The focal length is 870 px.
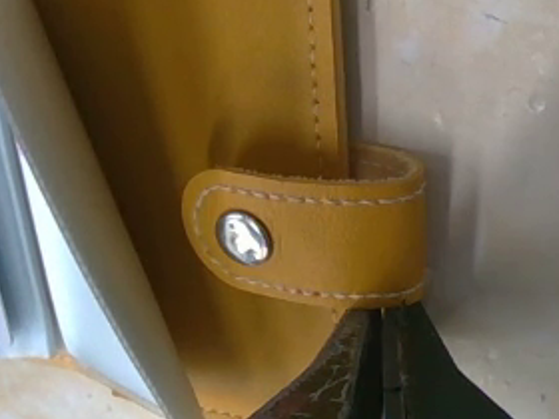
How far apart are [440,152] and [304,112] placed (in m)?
0.022

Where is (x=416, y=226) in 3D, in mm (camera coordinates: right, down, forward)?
(22, 3, 133)

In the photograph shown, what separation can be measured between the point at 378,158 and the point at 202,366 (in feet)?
0.203

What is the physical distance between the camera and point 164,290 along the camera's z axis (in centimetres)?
17.2

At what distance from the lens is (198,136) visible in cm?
15.2

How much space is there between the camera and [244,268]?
14.5 cm

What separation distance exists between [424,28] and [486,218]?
3.2 cm

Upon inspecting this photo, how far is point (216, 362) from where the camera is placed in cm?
17.2

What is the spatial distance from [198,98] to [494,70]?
0.167 ft

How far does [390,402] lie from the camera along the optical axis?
10.1cm

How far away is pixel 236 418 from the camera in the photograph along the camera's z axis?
17.6 cm

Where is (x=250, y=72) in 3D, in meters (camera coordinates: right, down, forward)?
(-0.004, -0.022, 0.140)

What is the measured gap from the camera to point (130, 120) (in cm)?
15.9

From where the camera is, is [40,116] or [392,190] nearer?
[392,190]

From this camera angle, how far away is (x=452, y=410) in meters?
0.092

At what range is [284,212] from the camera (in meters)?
0.134

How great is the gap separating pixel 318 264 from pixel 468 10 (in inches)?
1.76

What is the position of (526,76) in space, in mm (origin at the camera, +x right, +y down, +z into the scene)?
(36, -19, 122)

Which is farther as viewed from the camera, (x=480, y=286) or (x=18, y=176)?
(x=18, y=176)

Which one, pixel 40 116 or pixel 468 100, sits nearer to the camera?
pixel 468 100
